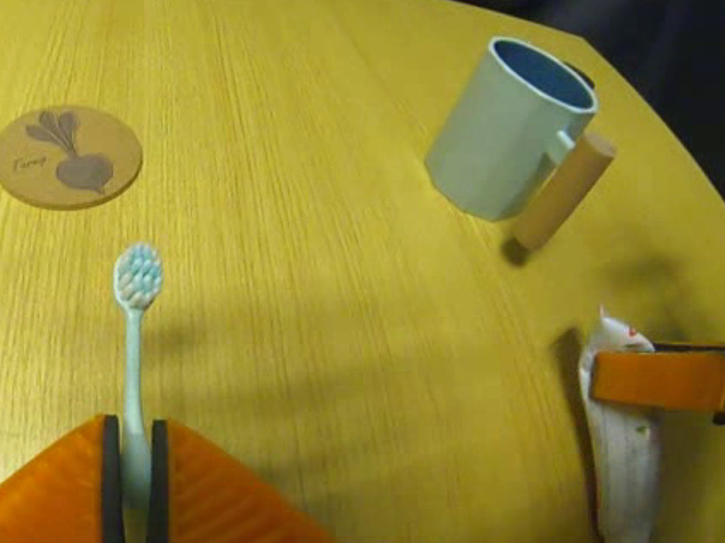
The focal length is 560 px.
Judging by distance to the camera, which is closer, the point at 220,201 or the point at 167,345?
the point at 167,345

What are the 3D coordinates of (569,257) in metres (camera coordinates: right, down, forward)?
(0.141, -0.006, 0.351)

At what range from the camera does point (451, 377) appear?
25.6 centimetres

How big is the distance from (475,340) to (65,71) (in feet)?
0.999

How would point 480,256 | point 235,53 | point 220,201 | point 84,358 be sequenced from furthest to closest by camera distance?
point 235,53 > point 480,256 > point 220,201 > point 84,358

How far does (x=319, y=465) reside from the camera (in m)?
0.206

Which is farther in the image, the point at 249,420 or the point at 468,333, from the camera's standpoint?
the point at 468,333

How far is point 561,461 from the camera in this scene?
0.835ft

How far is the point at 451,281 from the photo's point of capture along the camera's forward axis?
295 millimetres

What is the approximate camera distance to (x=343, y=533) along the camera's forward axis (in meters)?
0.192

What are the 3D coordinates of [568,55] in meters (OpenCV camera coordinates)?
(0.282, -0.279, 0.611)

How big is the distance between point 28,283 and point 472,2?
0.654 metres

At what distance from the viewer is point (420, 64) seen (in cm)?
45.1

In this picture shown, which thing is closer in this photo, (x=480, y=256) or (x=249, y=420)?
(x=249, y=420)

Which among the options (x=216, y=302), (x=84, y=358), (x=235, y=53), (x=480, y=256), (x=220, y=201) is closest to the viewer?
(x=84, y=358)

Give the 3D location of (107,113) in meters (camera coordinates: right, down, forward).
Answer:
(-0.141, -0.102, 0.273)

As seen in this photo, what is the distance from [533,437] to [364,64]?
32.9 cm

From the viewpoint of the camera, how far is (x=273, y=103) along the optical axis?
338 mm

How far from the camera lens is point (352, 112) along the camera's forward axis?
362 mm

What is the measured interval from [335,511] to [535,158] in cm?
22.0

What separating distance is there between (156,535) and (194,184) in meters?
0.215

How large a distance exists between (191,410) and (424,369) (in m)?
0.108

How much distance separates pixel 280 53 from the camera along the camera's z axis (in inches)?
15.13
